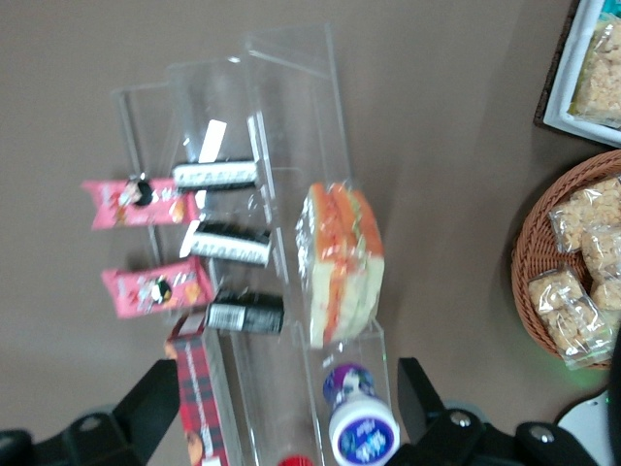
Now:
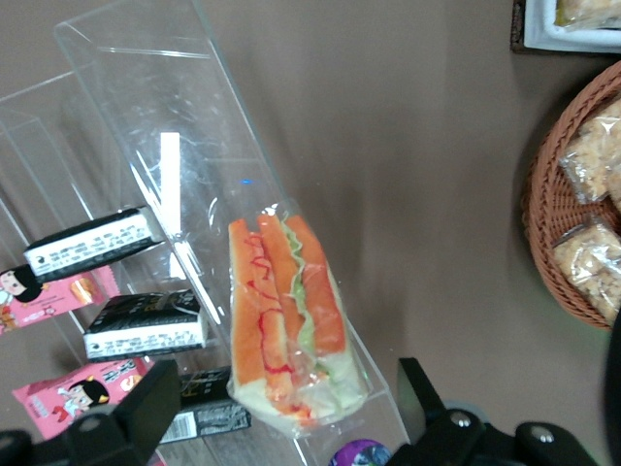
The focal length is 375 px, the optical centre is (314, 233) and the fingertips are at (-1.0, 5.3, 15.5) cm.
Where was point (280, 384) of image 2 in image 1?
[339, 269]
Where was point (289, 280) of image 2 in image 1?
[351, 224]
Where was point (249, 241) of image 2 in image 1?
[325, 197]
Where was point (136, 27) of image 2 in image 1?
[290, 46]
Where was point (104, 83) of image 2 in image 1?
[259, 74]
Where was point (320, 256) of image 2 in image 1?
[373, 216]
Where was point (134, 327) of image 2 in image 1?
[225, 239]
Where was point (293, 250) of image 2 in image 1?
[354, 209]
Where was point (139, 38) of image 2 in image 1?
[289, 53]
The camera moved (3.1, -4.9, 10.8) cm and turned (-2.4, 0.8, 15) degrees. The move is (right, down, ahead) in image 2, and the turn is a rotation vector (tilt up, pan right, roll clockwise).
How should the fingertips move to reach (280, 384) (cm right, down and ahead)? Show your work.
Match in image 1: (339, 269)
Lens distortion: small
Without the rotation = (339, 269) rotated by (2.4, -0.8, -15) degrees = (340, 246)
Parallax in y = 246 - 384 = -138 px
Pixels from centre = 246 - 233 = 13 px
Depth = (focal length * move down - pixels from centre * move ahead) / parallax = (375 * (-4.9) - 13 * 10.8) / (-138) = (-1837.5 - 140.4) / (-138) = -1977.9 / (-138) = 14.3 cm
Right of the camera = (x - centre x) * depth / focal length = (280 - 314) * 14.3 / 375 = -1.3 cm
Down from the camera = (y - centre y) * depth / focal length = (384 - 233) * 14.3 / 375 = 5.8 cm
Offset = (right, down, depth) - fingertips = (-1.3, 5.8, 14.3) - (-1.0, 5.3, 15.5) = (-0.3, 0.5, -1.2) cm
If I closed now, would that point be between the fingertips? yes
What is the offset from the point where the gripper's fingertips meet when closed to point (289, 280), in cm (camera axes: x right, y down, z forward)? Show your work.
Match in image 1: (351, 224)
Lens distortion: small
Without the rotation = (351, 224) rotated by (2.4, -0.8, -15) degrees = (340, 200)
Parallax in y = 200 - 280 = -80 px
Pixels from centre = 200 - 233 = -33 px
Depth = (focal length * move down - pixels from centre * move ahead) / parallax = (375 * (-4.9) - (-33) * 10.8) / (-80) = (-1837.5 - (-356.4)) / (-80) = -1481.1 / (-80) = 18.5 cm
Right of the camera = (x - centre x) * depth / focal length = (289 - 314) * 18.5 / 375 = -1.2 cm
Down from the camera = (y - centre y) * depth / focal length = (280 - 233) * 18.5 / 375 = 2.3 cm
Offset = (right, down, depth) - fingertips = (-1.2, 2.3, 18.5) - (-1.0, 5.3, 15.5) = (-0.2, -3.0, 3.0) cm
If I closed now, would that point be between the fingertips? no
